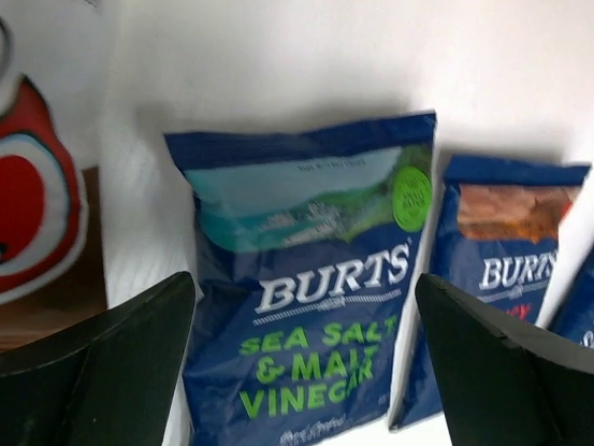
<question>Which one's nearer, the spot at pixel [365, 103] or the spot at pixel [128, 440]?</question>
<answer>spot at pixel [128, 440]</answer>
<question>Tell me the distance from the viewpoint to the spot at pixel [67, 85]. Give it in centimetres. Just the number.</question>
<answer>11.4</answer>
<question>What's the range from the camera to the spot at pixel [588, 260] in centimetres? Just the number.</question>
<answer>36.5</answer>
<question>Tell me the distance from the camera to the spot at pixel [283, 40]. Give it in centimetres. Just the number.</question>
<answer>18.4</answer>
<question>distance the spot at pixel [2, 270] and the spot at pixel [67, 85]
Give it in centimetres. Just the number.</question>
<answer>5.1</answer>
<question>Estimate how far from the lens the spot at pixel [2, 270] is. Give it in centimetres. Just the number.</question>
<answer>10.7</answer>
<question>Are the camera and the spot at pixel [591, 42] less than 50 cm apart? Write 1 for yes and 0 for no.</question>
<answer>1</answer>
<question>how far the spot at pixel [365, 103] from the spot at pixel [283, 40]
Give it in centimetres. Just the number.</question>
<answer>5.4</answer>
